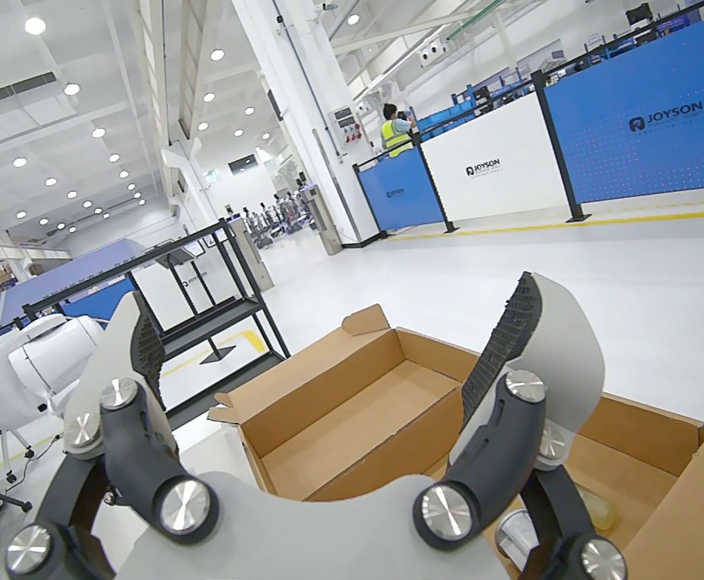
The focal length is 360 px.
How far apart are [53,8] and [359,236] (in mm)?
4055

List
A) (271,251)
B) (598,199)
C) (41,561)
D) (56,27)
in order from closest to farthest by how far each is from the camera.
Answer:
(41,561) → (598,199) → (56,27) → (271,251)

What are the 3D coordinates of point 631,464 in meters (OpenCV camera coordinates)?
(0.261, 0.166, 0.348)

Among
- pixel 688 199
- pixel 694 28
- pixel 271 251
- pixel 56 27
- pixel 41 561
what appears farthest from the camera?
pixel 271 251

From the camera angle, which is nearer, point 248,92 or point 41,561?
point 41,561

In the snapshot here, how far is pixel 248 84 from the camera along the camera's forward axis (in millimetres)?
5455

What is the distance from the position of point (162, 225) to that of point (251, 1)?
3817 mm

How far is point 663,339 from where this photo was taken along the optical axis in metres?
1.40

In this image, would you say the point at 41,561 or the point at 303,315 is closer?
the point at 41,561

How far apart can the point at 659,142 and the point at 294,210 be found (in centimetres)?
443.2

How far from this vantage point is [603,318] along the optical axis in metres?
1.67

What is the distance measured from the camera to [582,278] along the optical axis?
2.06 meters

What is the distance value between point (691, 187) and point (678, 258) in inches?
31.46

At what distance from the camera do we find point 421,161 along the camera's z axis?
3.79m

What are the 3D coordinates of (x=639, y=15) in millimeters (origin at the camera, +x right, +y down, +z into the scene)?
(2679, -2534, 3127)

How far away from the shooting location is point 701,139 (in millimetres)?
2063

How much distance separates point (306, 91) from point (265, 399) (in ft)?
13.02

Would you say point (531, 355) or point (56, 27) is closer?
point (531, 355)

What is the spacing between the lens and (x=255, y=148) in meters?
5.92

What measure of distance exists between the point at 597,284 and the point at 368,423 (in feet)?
6.22

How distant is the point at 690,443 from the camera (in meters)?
0.30

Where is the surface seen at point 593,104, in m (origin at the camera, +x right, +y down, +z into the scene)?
(1.657, -1.274, 2.437)

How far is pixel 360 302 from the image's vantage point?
312.0 cm
